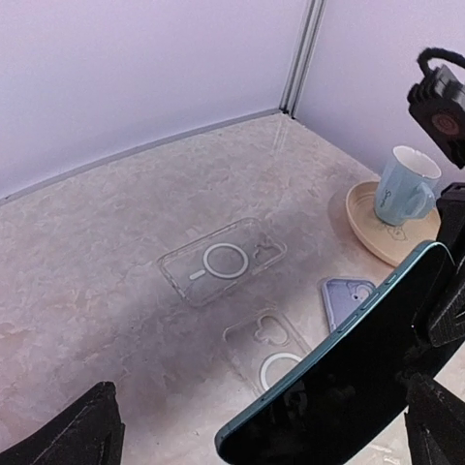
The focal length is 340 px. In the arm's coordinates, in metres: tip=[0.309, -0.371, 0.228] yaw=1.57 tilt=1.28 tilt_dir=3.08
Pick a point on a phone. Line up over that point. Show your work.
Phone: pixel (321, 414)
Going straight down, the gripper lands at: (237, 440)
Offset right in the image ≈ 0.038 m
Offset up in the image ≈ 0.012 m
Image right, in the arm's axes = (cos(yaw), sin(yaw)) = (cos(1.57), sin(1.57)) = (0.001, 1.000)
Image up, in the arm's axes = (-sin(yaw), cos(yaw)) = (-1.000, 0.001)
Move = offset right × image right + offset up × image up = 0.038 × (0.001, 1.000) + 0.012 × (-1.000, 0.001) = (-0.012, 0.038) m
Target = tip + move = (0.309, -0.371) + (-0.012, 0.038) = (0.297, -0.333) m
Distance to move = √((-0.012)² + 0.038²) = 0.040 m
Lined up before the move (within 0.02 m)? 0.040 ≥ 0.02, so no
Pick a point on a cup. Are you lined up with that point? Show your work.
Cup: pixel (405, 198)
Going straight down, the gripper lands at: (237, 440)
Offset right in the image ≈ 0.248 m
Offset up in the image ≈ 0.339 m
Image right, in the arm's axes = (cos(yaw), sin(yaw)) = (cos(1.57), sin(1.57)) = (0.001, 1.000)
Image up, in the arm's axes = (-sin(yaw), cos(yaw)) = (-1.000, 0.001)
Move = offset right × image right + offset up × image up = 0.248 × (0.001, 1.000) + 0.339 × (-1.000, 0.001) = (-0.339, 0.248) m
Target = tip + move = (0.309, -0.371) + (-0.339, 0.248) = (-0.030, -0.123) m
Distance to move = √((-0.339)² + 0.248²) = 0.420 m
Lined up (within 0.02 m)? 0.420 ≥ 0.02, so no
